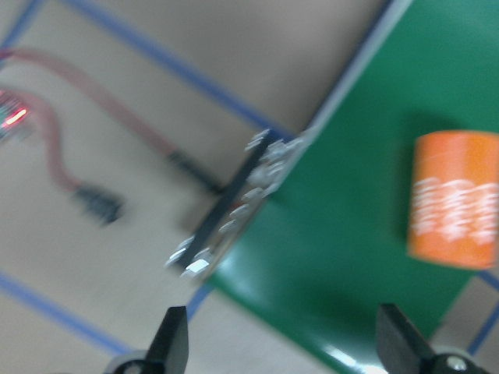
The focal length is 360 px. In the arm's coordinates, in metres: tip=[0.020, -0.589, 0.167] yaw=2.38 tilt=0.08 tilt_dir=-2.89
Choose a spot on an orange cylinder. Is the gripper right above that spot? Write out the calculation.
Orange cylinder: pixel (454, 206)
Spot straight below the gripper: (262, 256)
Error right in the image ≈ 0.134 m
Error up in the image ≈ 0.038 m
Image right, in the arm's axes = (cos(yaw), sin(yaw)) = (cos(2.38), sin(2.38)) = (-0.724, 0.690)
Image up, in the arm's axes = (-sin(yaw), cos(yaw)) = (-0.690, -0.724)
Move = error right · image right + error up · image up = 0.134 · (-0.724, 0.690) + 0.038 · (-0.690, -0.724) = (-0.123, 0.065) m
Goal = tip + move = (0.020, -0.589) + (-0.123, 0.065) = (-0.103, -0.524) m
Distance to move = √((-0.123)² + 0.065²) = 0.139 m
Lined up (within 0.02 m)? 0.139 ≥ 0.02, so no
